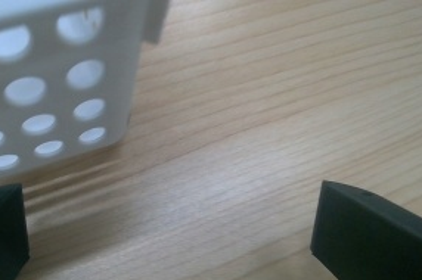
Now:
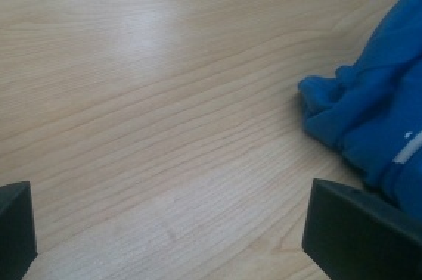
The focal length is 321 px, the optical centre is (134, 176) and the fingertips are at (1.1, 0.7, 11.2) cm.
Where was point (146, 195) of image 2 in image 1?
[314, 101]
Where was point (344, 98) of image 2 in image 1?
out of view
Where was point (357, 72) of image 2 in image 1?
out of view
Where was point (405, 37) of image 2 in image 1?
out of view
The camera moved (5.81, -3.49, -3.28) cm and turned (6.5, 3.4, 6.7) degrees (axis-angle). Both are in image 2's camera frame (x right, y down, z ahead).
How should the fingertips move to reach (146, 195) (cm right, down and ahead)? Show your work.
In image 1: (314, 101)
Lens distortion: small
Without the rotation = (314, 101) rotated by (-6.5, -3.4, -6.7) degrees = (279, 122)
Disparity in x = 279 - 146 = 133 px
Pixels from centre = 279 - 134 = 145 px
Depth = (focal length · move right - pixels from centre · move ahead) / disparity = (321 · 5.81 - 145 · (-3.28)) / 133 = (1865.01 - (-475.6)) / 133 = 2340.61 / 133 = 17.6 cm
Right of the camera = (x - centre x) · depth / focal length = (146 - 134) · 17.6 / 321 = 0.7 cm
Down from the camera = (y - centre y) · depth / focal length = (195 - 176) · 17.6 / 321 = 1.0 cm
From the fingertips = (right, down, depth) - fingertips = (0.7, 1.0, 17.6) - (1.1, 0.7, 11.2) = (-0.4, 0.3, 6.4) cm
Would the fingertips close on that exact spot? no
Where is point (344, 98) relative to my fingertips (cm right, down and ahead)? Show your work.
In image 1: out of view, so can't triangulate
Depth ≈ 17.5 cm
Right of the camera ≈ 11.6 cm
Down from the camera ≈ -4.3 cm
From the fingertips = (right, down, depth) - fingertips = (11.6, -4.3, 17.5) - (1.1, 0.7, 11.2) = (10.5, -5.0, 6.3) cm
Would the fingertips close on that exact spot? no
